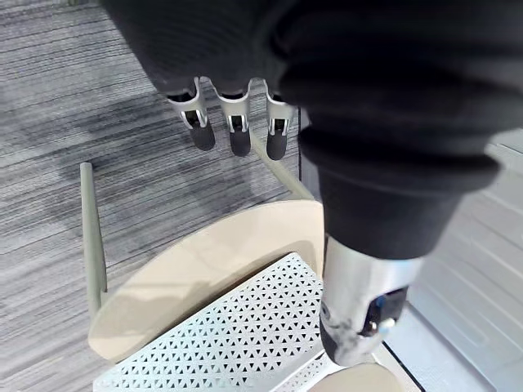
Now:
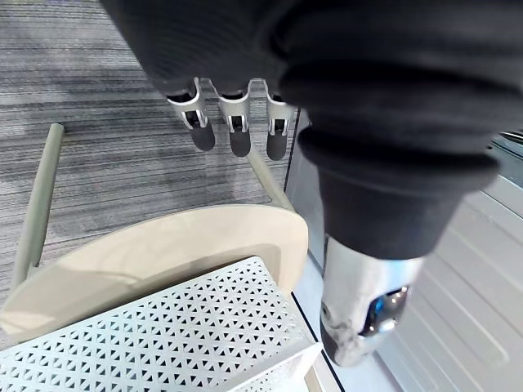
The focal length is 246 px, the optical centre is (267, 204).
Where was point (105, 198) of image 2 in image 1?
[139, 220]
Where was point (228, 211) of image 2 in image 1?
[257, 213]
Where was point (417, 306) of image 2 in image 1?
[452, 265]
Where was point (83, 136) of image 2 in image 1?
[109, 168]
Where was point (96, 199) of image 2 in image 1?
[131, 222]
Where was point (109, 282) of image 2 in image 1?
[170, 293]
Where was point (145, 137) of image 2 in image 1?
[163, 157]
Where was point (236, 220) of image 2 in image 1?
[266, 219]
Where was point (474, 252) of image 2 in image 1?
[499, 203]
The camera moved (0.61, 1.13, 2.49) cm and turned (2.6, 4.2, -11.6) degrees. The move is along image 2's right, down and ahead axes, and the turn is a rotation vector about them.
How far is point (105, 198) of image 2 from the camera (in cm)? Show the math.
In image 1: (139, 220)
Lens distortion: small
With the camera's turn undone = (139, 220) rotated by (-2.6, -4.2, 11.6) degrees = (113, 203)
Shift in x = 113 - 105 = 8 px, too small to triangulate
Depth by eye ≈ 62.7 cm
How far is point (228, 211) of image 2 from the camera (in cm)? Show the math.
In image 1: (257, 213)
Lens distortion: small
With the camera's turn undone = (257, 213) rotated by (-2.6, -4.2, 11.6) degrees = (236, 220)
Shift in y = 220 - 211 = 9 px, too small to triangulate
Depth by eye ≈ 26.8 cm
